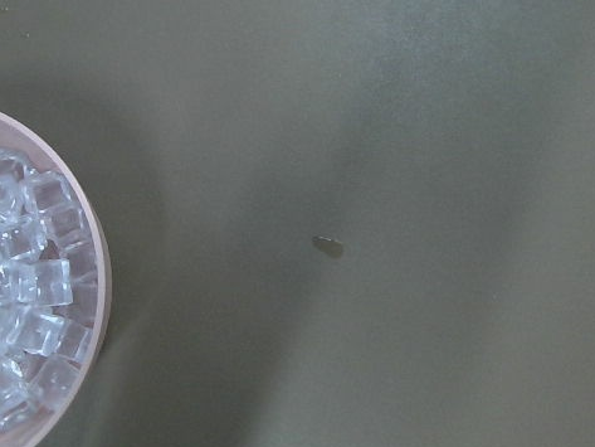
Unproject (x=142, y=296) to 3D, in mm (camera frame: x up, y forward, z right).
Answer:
(-48, 376, -101)

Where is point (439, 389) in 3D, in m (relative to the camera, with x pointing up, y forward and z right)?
(-0.104, 0.372, 0.089)

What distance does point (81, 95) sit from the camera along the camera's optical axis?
0.39m

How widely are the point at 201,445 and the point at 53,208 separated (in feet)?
0.57

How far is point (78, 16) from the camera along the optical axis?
0.40 metres

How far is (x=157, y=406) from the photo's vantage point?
36.8 cm

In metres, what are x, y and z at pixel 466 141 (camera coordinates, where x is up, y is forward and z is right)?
(0.054, 0.391, 0.111)

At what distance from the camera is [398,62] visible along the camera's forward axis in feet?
1.30

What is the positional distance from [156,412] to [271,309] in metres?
0.10

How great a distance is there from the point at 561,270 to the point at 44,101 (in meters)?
0.36

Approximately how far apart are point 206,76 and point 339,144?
10.1 cm

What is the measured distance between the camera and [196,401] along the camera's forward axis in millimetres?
369

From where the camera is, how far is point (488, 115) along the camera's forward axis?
393 mm

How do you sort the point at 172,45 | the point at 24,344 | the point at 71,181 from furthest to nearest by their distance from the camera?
the point at 172,45, the point at 24,344, the point at 71,181

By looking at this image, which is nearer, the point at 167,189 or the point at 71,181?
the point at 71,181

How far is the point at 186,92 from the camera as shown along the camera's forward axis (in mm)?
392

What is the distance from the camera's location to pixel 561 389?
374 millimetres

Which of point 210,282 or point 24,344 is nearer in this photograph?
point 24,344

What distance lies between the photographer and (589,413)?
37.2cm

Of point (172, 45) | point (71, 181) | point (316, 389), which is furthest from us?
point (172, 45)

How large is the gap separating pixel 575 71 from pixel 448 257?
0.15 metres

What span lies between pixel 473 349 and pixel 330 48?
219 millimetres

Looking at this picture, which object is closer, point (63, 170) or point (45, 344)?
point (63, 170)
